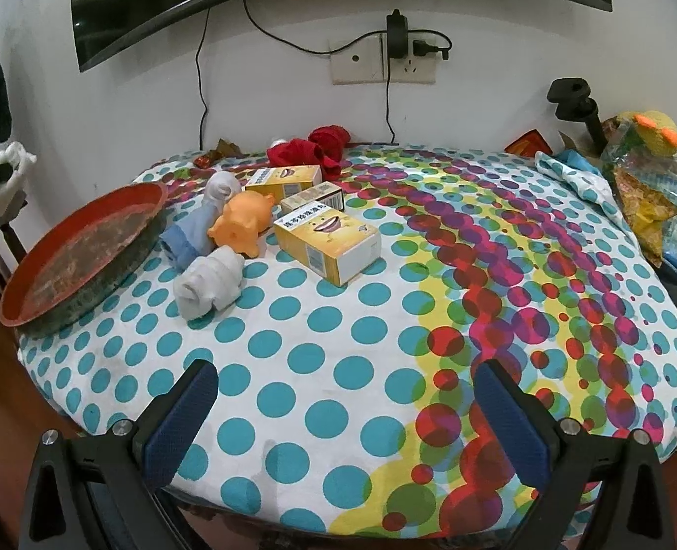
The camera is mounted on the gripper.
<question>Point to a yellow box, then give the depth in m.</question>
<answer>(x=327, y=245), 0.234 metres</answer>
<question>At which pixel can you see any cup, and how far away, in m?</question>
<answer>I'd need a view that shows the cup, and this one doesn't.</answer>
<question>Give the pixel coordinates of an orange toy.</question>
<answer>(x=243, y=223)</answer>
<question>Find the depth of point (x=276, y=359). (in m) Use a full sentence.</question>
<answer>The distance between the lens and point (x=276, y=359) is 0.195 metres.</answer>
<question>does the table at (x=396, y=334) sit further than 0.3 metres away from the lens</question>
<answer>No.</answer>
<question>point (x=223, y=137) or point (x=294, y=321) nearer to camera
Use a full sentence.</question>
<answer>In the depth comparison of point (x=223, y=137) and point (x=294, y=321), the closer one is point (x=294, y=321).</answer>
